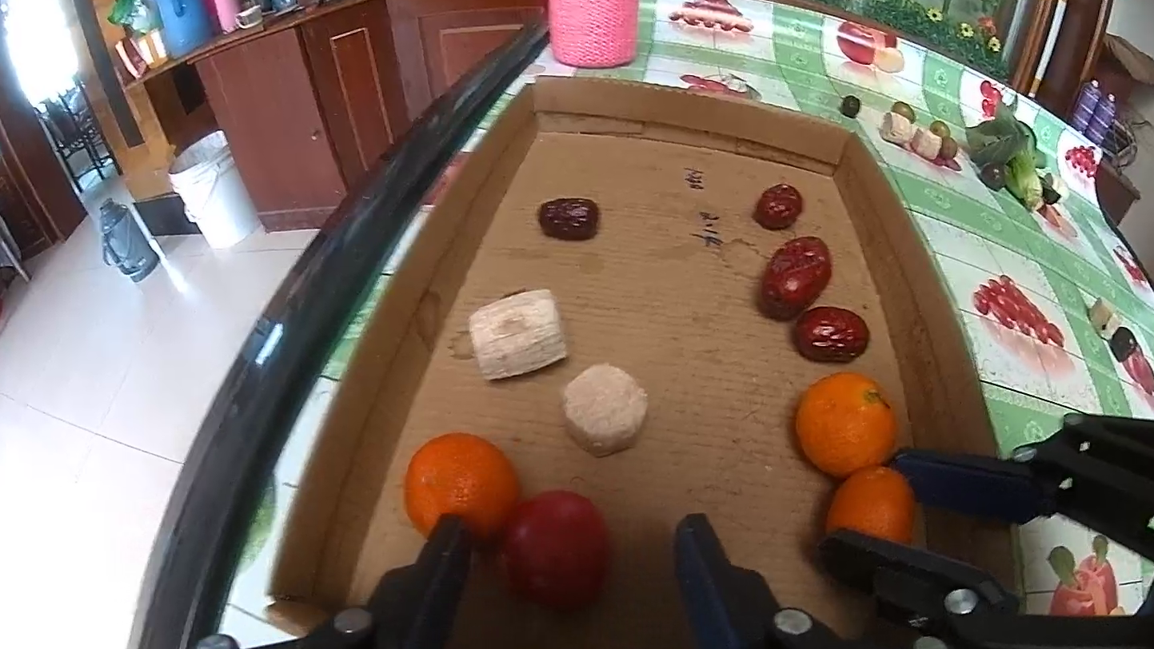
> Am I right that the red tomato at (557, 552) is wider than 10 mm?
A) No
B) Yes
B)
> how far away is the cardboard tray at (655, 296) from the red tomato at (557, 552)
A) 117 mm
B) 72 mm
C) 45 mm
A)
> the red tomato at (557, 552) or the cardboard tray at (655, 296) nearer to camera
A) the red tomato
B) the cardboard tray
A)
